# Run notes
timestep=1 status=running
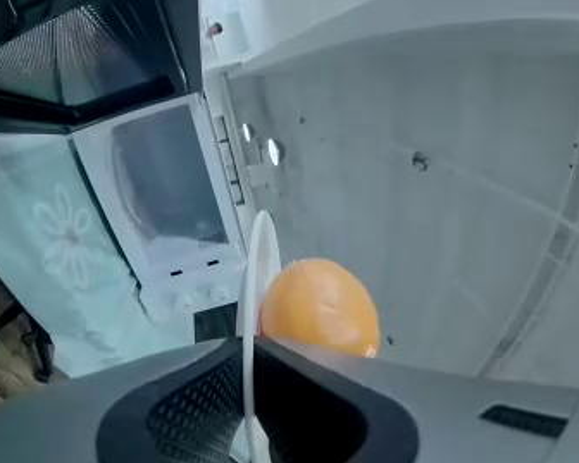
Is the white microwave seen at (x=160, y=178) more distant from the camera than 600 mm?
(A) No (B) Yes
A
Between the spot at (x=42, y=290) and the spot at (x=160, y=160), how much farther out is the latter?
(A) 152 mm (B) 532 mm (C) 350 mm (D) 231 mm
A
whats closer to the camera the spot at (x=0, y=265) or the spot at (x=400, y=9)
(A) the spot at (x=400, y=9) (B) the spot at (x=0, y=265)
B
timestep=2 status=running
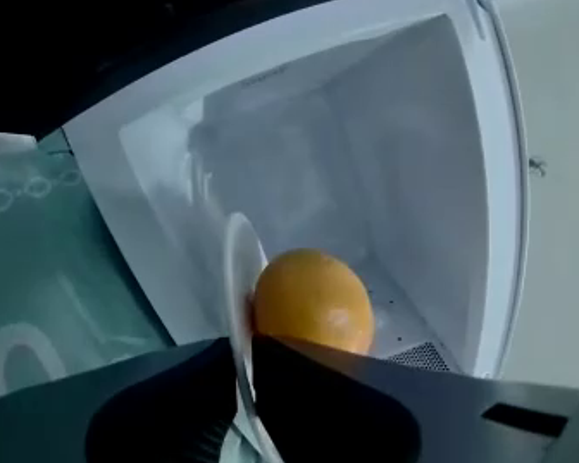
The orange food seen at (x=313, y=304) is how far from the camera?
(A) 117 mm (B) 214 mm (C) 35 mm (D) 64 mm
A
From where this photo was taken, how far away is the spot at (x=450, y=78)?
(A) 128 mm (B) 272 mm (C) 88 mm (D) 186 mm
A
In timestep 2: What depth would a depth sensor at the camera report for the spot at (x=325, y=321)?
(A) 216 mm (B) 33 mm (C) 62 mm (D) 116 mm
D
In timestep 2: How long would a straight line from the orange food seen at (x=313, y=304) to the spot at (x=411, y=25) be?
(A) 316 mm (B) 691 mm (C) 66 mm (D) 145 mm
D
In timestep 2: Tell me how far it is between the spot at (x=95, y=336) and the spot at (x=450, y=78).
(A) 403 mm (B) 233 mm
B
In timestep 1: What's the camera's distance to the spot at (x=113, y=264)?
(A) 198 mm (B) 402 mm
B
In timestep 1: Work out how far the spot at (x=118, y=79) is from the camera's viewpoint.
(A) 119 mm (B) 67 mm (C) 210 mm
C
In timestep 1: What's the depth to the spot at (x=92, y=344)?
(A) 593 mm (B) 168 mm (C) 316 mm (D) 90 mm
C
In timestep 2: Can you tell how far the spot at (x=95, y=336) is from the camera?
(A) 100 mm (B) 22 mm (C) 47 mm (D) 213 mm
A
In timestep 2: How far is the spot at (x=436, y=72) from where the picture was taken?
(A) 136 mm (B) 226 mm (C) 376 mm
A
